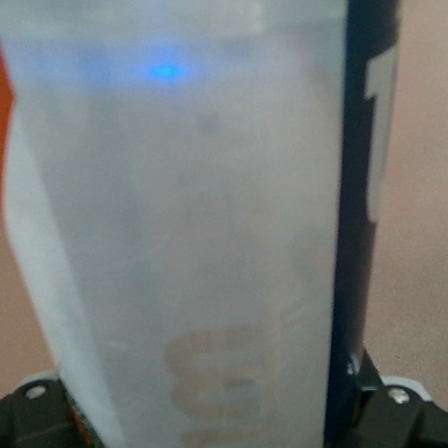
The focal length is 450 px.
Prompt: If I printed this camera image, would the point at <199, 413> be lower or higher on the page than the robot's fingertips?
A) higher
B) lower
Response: B)

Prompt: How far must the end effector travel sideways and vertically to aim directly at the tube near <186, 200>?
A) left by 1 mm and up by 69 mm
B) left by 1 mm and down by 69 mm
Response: A)

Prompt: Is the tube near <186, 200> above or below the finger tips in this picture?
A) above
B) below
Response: A)

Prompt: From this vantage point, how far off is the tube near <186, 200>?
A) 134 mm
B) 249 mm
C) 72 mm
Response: C)

